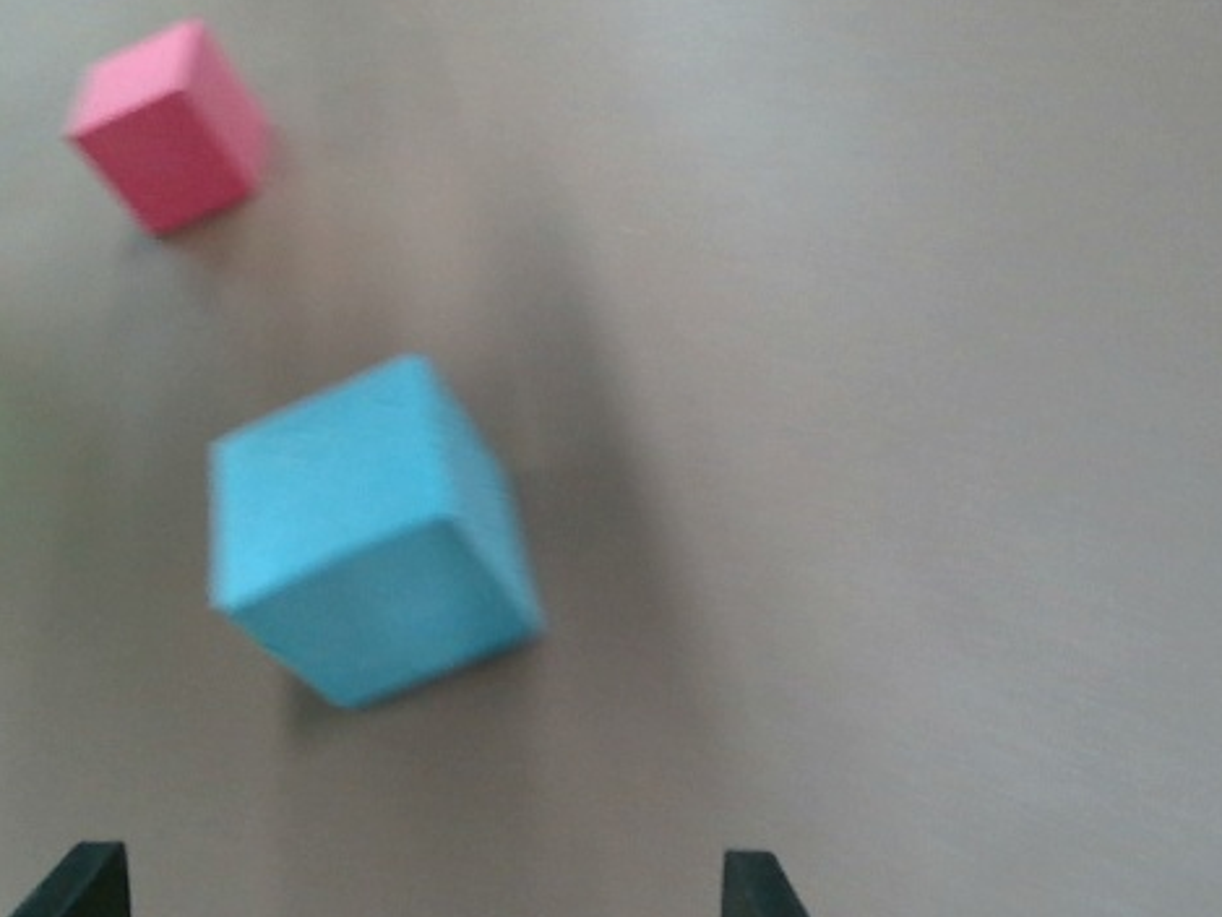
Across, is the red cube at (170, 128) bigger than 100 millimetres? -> nope
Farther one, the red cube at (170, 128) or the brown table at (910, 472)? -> red cube
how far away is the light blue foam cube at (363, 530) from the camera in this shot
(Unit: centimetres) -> 24.0
